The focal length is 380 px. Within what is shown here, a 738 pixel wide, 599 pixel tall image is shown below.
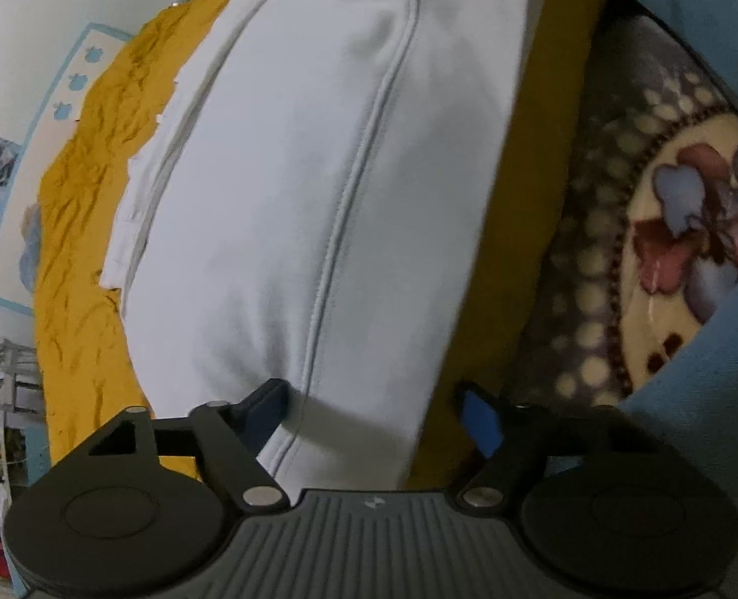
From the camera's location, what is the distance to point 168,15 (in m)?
1.094

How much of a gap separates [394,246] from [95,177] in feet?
4.229

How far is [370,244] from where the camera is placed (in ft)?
0.430

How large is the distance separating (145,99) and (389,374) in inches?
36.36

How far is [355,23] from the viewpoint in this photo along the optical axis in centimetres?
14.7

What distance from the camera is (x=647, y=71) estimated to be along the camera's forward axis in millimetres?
142

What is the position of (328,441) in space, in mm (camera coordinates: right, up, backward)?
(-15, -53, -133)

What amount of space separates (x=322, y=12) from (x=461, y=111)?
0.441 feet

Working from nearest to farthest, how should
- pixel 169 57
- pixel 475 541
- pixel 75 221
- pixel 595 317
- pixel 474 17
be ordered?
pixel 475 541 → pixel 474 17 → pixel 595 317 → pixel 169 57 → pixel 75 221

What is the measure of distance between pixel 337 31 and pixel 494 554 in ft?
0.700

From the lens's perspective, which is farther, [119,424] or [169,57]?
[169,57]

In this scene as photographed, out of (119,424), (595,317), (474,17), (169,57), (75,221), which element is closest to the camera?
(119,424)

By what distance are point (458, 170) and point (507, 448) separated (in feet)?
0.314

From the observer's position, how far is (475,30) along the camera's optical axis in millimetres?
122

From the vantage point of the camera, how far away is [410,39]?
0.128 meters

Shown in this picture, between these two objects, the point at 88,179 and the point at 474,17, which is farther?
the point at 88,179

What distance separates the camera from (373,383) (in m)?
0.132

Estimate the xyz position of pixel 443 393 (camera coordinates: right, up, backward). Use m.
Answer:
(0.027, -0.035, -0.134)

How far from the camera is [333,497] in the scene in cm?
6.2

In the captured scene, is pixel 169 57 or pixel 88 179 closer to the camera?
pixel 169 57

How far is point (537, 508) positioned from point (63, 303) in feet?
3.971

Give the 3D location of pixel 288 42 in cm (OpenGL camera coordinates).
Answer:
(-5.3, 16.7, -19.7)

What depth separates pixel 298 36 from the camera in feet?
0.619
